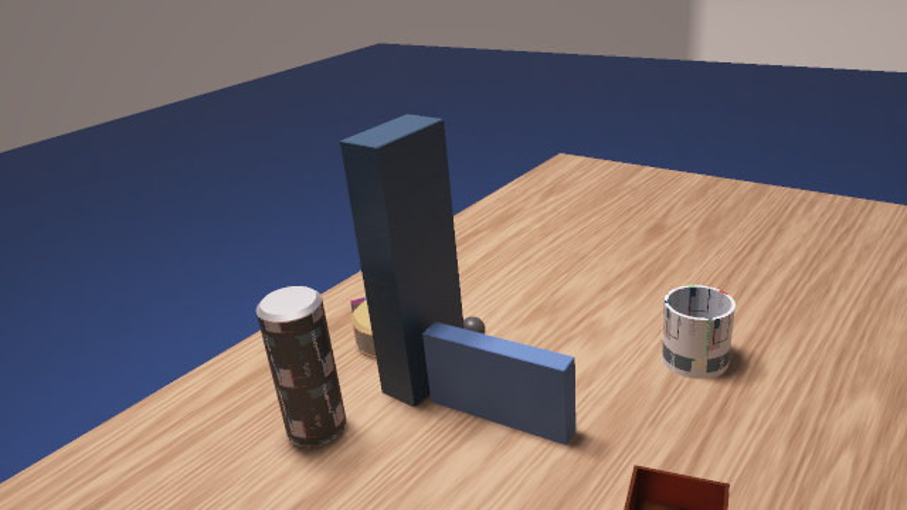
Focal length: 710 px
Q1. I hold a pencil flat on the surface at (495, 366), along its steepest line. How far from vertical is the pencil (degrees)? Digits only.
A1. 0

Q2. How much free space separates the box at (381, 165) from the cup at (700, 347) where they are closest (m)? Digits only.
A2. 0.186

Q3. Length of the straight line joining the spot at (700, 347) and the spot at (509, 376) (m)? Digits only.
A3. 0.181

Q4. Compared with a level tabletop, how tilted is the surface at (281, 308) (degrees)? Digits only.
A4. 1

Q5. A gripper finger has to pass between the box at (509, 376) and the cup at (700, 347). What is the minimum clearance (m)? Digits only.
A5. 0.123

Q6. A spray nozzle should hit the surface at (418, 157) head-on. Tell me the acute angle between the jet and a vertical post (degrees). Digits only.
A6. 90

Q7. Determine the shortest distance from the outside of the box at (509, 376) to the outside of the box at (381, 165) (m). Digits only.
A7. 0.005

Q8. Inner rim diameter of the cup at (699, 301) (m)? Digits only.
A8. 0.055

